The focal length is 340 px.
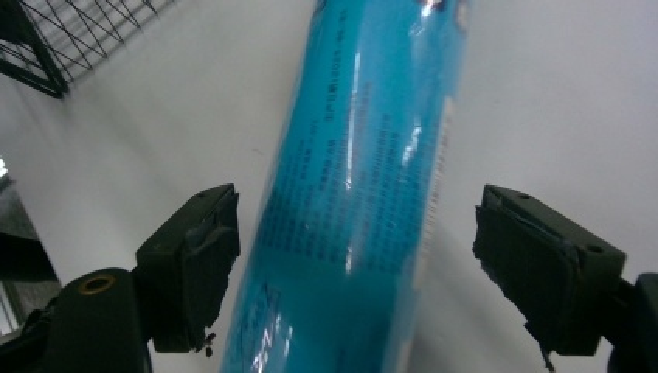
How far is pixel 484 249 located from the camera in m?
0.09

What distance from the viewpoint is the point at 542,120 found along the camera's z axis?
139 millimetres

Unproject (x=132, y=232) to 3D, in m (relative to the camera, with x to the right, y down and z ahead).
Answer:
(-0.100, 0.024, 0.171)

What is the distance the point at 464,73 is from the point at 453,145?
0.108 ft

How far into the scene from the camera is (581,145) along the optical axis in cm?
13.4

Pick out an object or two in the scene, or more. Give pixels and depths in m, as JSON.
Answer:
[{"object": "roll", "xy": [365, 177], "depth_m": 0.094}]

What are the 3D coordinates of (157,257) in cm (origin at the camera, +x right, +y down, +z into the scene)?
(-3.2, 1.3, 6.3)

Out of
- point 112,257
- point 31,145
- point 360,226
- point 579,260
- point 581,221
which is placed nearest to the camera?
point 579,260

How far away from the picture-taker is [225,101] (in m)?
0.17

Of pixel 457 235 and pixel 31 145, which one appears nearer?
pixel 457 235

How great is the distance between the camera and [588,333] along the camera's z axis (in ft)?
0.21

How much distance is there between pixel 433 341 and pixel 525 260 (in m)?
0.07

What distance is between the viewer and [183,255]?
2.60 inches

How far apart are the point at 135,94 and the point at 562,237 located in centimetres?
20.1

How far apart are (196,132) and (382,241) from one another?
12.2cm

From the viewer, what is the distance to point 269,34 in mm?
171

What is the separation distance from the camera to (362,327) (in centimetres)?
9.0
